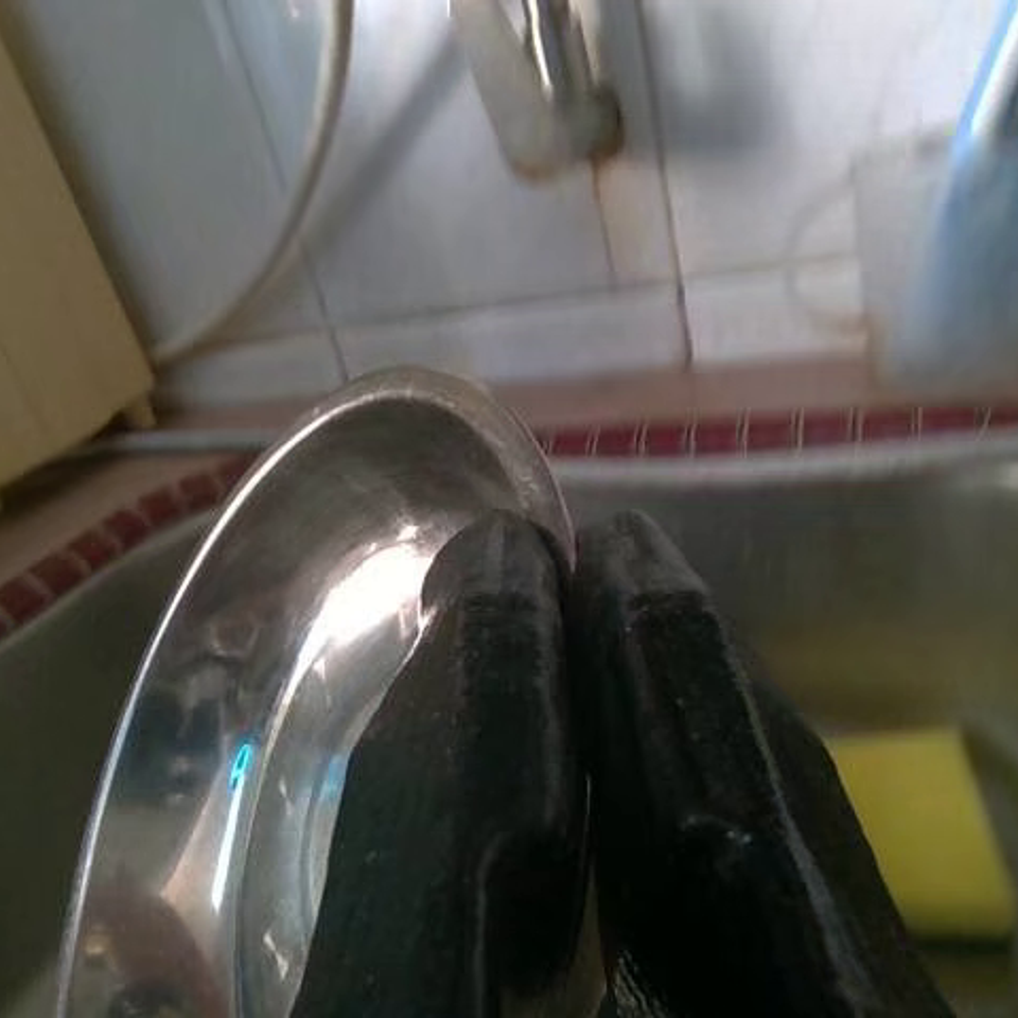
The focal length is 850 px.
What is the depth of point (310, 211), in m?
0.41
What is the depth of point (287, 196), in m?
0.42
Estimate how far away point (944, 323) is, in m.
0.27
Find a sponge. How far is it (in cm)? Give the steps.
Position in the image: (910, 785)
Endpoints: (892, 735), (961, 936)
Apparent span = sqrt((961 - 892)^2 + (936 - 735)^2) = 213 px
Actual span ≈ 6.8 cm
Distance from the camera = focal length * actual span / apparent span = 850 * 6.8 / 213 = 27.1 cm
